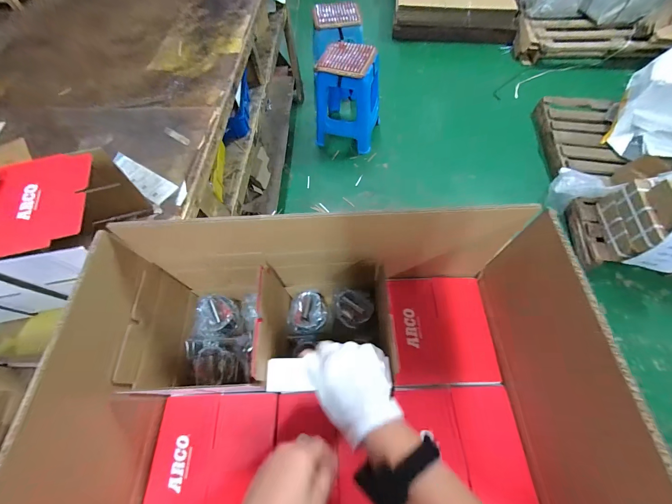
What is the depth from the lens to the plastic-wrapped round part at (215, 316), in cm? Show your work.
Edge pixels: (194, 321), (243, 321)
Actual size across the line of sight ~ 9.4 cm
Size in pixels = 243 - 194 = 49 px
Focal length ~ 290 px
Distance = focal length * actual size / size in pixels = 290 * 9.4 / 49 = 55.6 cm
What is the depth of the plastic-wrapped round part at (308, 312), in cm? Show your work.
Edge pixels: (307, 290), (307, 334)
Actual size across the line of sight ~ 8.5 cm
Size in pixels = 334 - 290 = 44 px
Distance = focal length * actual size / size in pixels = 290 * 8.5 / 44 = 56.0 cm
